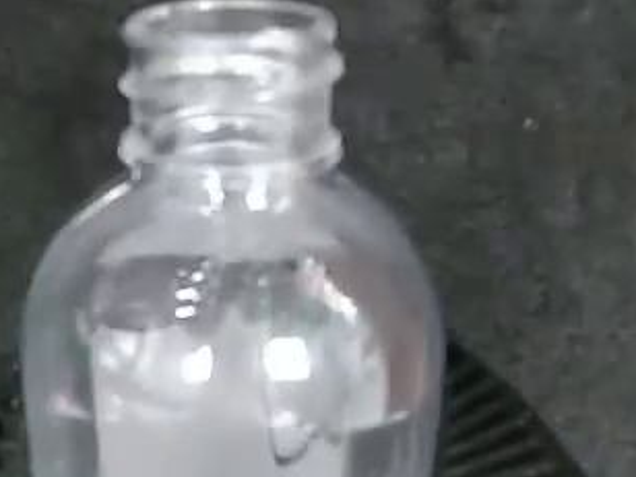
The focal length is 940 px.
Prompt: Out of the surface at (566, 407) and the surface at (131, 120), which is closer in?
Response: The surface at (131, 120).

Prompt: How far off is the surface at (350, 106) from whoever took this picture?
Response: 10.8 centimetres.

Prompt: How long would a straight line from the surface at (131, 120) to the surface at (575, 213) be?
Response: 5.5 centimetres.

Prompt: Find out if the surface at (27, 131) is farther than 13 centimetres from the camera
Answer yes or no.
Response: No.

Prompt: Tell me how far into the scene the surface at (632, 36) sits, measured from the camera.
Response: 11.1 centimetres.

